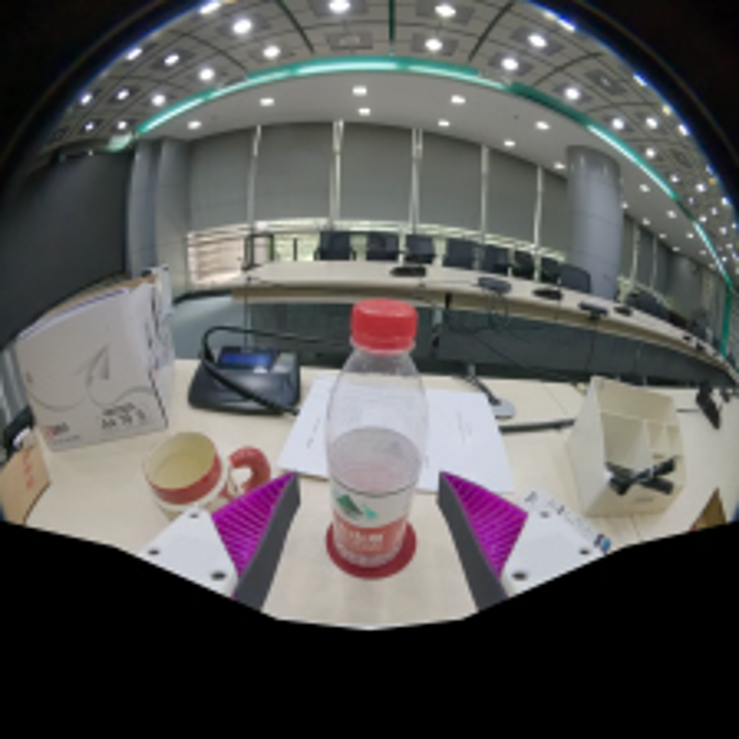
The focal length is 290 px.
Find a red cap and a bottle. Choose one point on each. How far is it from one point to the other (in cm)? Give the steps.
Red cap: pixel (374, 324), depth ≈ 13.5 cm
Bottle: pixel (377, 414), depth ≈ 14.6 cm
Difference in the image plane ≈ 4.4 cm
Depth difference = 14.6 - 13.5 = 1.1 cm
Distance = √(difference in the image plane² + depth difference²) = √(4.4² + 1.1²) = 4.5 cm
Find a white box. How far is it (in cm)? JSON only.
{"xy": [615, 410], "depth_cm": 32.1}
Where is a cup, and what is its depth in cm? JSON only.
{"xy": [186, 470], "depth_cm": 19.8}
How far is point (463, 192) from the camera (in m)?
4.25
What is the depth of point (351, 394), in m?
0.15
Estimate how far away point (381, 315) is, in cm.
13.4
